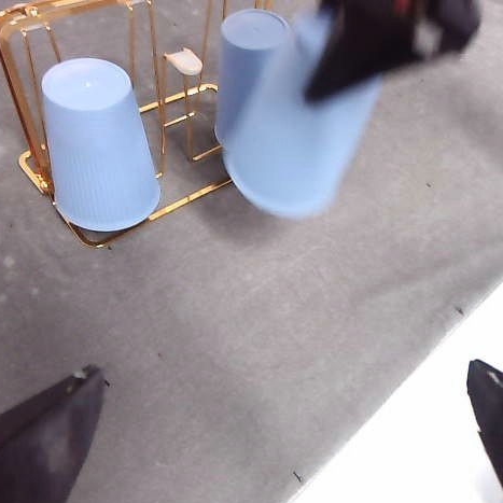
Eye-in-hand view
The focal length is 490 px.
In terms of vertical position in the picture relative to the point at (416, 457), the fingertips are further up.
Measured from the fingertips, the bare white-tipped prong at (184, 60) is 0.309 m away.
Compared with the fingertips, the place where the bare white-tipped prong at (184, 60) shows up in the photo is higher.
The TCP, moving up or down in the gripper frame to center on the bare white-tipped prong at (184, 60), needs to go 0.081 m up.
